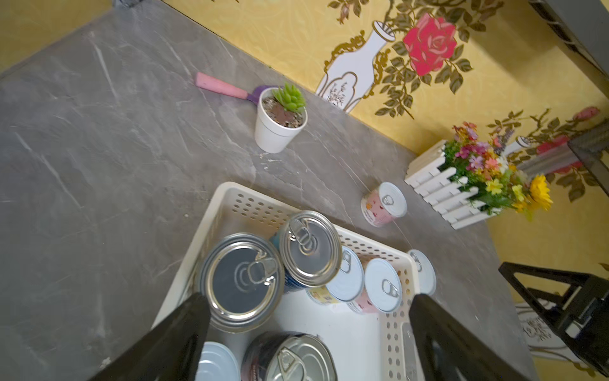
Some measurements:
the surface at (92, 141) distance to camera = 30.2cm.
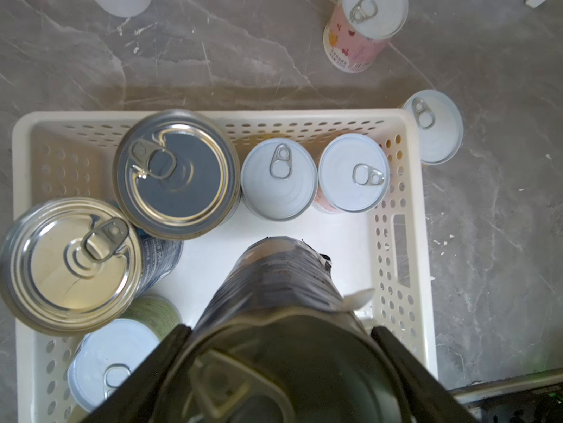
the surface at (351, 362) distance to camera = 6.7cm.
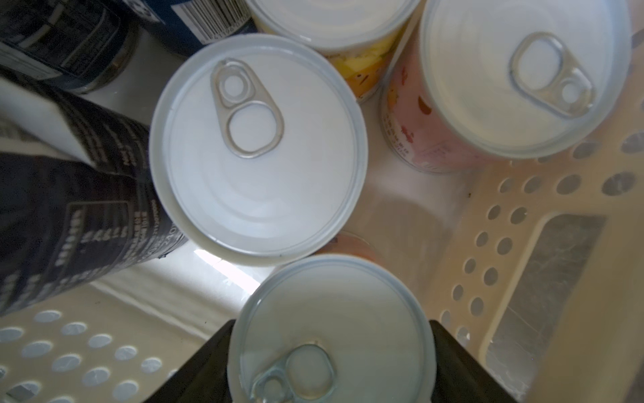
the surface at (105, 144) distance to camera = 8.1cm.
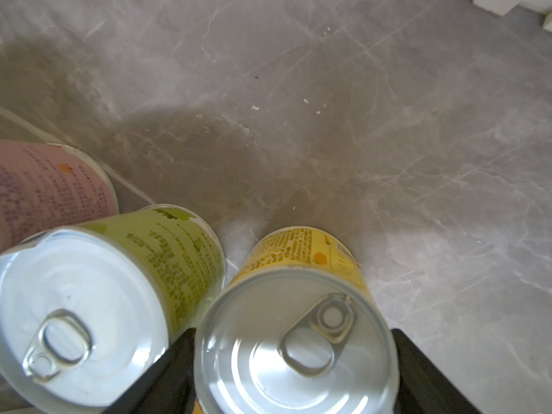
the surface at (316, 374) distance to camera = 8.7cm.
